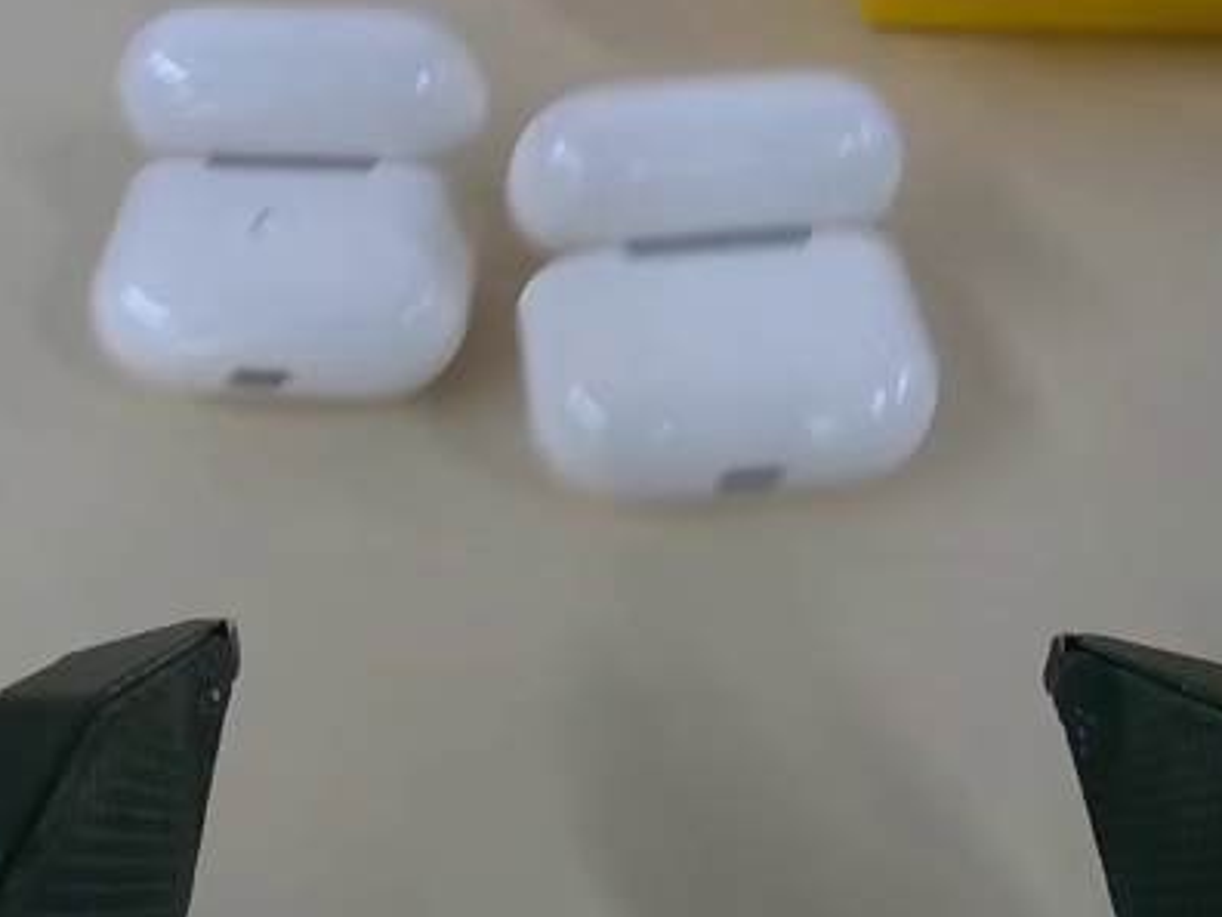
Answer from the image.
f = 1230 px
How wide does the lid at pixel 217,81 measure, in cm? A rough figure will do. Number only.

2

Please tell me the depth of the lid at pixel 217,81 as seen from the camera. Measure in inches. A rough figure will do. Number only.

6

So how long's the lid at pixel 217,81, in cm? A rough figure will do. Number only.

5

